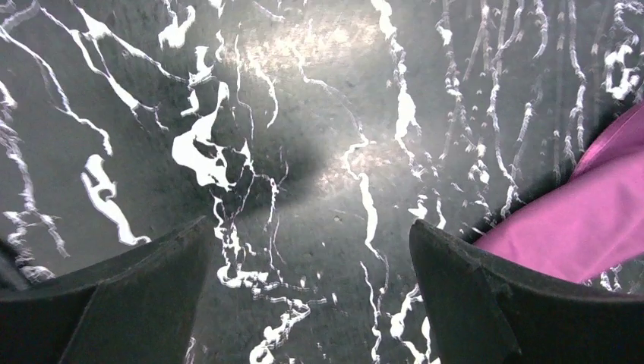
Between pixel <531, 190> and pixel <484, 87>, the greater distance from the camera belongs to pixel <531, 190>.
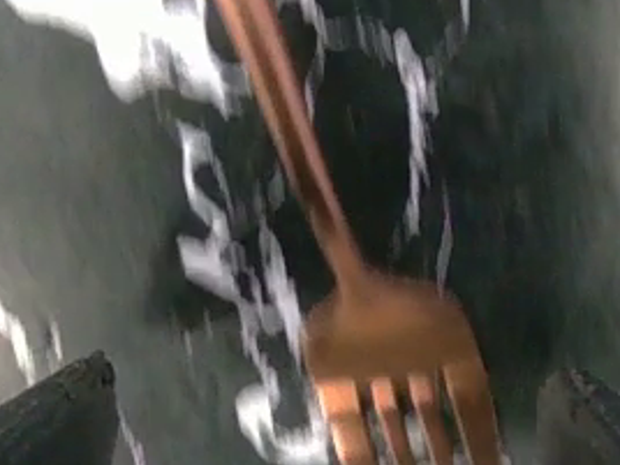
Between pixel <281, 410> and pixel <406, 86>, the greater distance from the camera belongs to pixel <281, 410>.
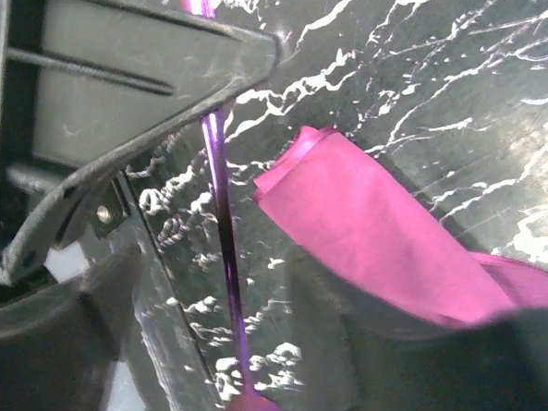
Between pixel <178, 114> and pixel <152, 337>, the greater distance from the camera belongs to pixel <152, 337>.
